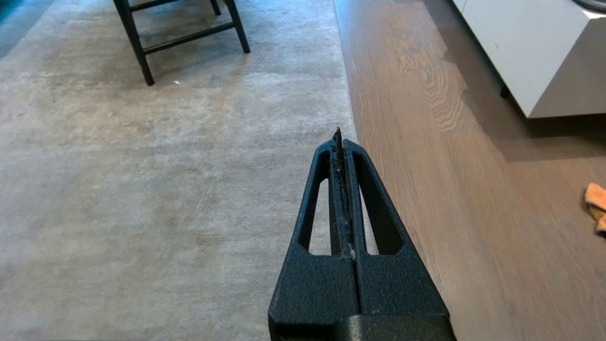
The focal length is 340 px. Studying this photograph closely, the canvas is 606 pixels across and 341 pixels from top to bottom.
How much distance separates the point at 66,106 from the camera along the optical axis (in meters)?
1.250

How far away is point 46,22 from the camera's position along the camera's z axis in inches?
64.51

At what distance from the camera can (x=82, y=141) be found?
1133mm

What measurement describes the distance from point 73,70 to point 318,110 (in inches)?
40.61

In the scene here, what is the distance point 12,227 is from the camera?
3.129 feet

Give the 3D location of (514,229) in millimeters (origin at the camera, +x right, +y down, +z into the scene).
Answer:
(541, 152, 847)

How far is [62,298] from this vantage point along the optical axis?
82.6cm

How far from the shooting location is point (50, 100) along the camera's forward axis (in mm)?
1276

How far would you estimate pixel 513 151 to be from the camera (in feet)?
3.276

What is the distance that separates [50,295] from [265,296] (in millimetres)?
528

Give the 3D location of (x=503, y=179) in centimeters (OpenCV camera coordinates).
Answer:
(57.1, 2.5, 94.2)

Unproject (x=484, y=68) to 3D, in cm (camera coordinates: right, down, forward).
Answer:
(68.2, -38.3, 124.3)

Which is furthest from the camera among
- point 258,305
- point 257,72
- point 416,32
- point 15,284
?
point 416,32

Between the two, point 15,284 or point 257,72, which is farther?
point 257,72

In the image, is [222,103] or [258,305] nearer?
[258,305]

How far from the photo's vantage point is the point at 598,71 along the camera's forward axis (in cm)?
80.5

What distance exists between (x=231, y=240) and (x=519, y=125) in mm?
958

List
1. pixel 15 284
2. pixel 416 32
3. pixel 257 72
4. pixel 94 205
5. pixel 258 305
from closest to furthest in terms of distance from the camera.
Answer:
pixel 258 305
pixel 15 284
pixel 94 205
pixel 257 72
pixel 416 32

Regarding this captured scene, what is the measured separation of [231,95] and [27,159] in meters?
0.685

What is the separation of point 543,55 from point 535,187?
35.3 cm

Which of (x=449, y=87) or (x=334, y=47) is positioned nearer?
(x=449, y=87)

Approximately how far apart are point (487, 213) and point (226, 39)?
3.949 ft

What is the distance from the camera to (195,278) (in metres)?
0.831
